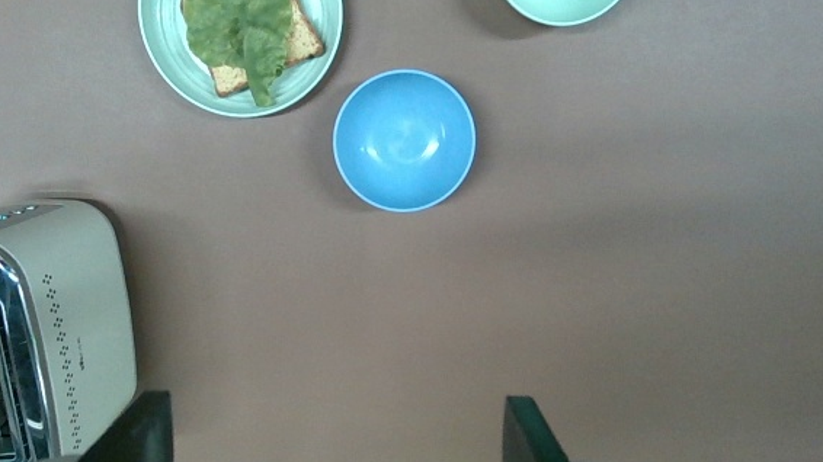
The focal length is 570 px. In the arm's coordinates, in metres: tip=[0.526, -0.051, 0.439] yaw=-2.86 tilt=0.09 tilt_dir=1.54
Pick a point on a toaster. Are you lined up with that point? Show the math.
Toaster: pixel (15, 288)
Where the gripper would land: (375, 200)
Error right in the picture ≈ -0.283 m
Error up in the picture ≈ -0.038 m
Picture right, in the arm's axes = (cos(yaw), sin(yaw)) = (cos(-2.86), sin(-2.86)) = (-0.961, -0.278)
Picture up, in the arm's axes = (-sin(yaw), cos(yaw)) = (0.278, -0.961)
Move = error right × picture right + error up × picture up = -0.283 × (-0.961, -0.278) + (-0.038) × (0.278, -0.961) = (0.261, 0.115) m
Target = tip + move = (0.526, -0.051) + (0.261, 0.115) = (0.787, 0.064) m
Distance to move = √(0.261² + 0.115²) = 0.285 m
Lined up (within 0.02 m)? 0.285 ≥ 0.02, so no
